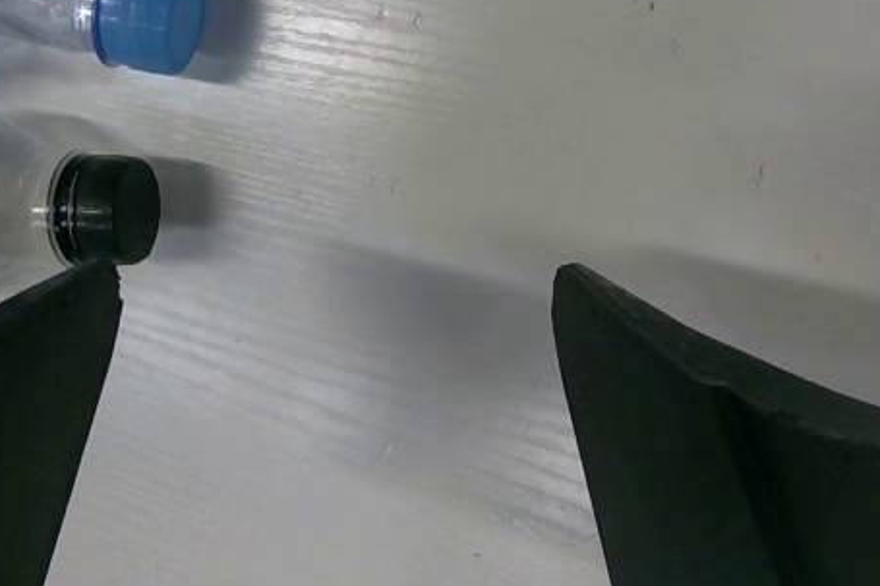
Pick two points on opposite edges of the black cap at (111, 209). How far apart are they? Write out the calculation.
Actual size ≈ 2.9 cm
Edge pixels: (53, 209), (159, 209)
Size in pixels = 159 − 53 = 106 px
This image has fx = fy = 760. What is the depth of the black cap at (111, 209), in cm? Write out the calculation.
Distance = focal length × actual size / size in pixels = 760 × 2.9 / 106 = 20.8 cm
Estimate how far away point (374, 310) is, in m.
0.212
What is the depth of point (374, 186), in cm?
20.9
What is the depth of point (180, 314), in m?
0.228
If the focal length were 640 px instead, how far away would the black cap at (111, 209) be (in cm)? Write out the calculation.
Distance = focal length × actual size / size in pixels = 640 × 2.9 / 106 = 17.5 cm
